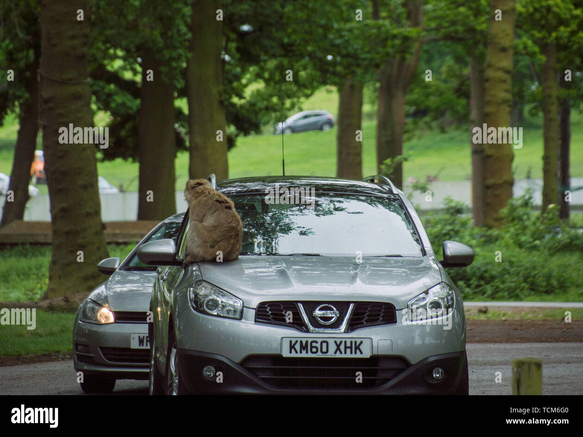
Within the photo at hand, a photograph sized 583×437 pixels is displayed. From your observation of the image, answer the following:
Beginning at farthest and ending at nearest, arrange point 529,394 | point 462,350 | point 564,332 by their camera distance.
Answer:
1. point 564,332
2. point 462,350
3. point 529,394

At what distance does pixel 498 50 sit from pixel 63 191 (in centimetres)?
970

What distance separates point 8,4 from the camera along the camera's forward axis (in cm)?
2264

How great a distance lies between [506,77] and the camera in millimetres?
19242

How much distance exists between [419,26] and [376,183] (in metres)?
20.9

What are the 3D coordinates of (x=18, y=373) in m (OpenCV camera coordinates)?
(-2.89, 1.64, 9.74)

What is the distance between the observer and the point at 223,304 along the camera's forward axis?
5.56m

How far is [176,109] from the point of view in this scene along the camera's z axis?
32.1 metres

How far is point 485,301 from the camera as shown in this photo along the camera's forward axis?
15.6 metres

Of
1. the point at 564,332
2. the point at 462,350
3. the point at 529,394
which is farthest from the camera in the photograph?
the point at 564,332

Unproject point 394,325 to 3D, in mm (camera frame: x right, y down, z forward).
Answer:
(616, 641, 5482)

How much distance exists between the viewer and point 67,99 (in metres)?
14.7

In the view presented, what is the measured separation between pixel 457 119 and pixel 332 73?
54.0ft

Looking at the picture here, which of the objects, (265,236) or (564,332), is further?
(564,332)

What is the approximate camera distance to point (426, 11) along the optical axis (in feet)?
90.7

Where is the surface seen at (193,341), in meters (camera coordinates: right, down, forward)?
(-0.59, 0.74, 5.51)

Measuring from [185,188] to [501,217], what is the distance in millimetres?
12905

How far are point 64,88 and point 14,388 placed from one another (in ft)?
23.7

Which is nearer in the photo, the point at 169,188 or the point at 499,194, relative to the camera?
the point at 499,194

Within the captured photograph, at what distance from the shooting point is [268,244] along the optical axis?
6.48 m

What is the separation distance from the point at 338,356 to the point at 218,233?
1.28 m

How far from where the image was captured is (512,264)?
16.7 metres
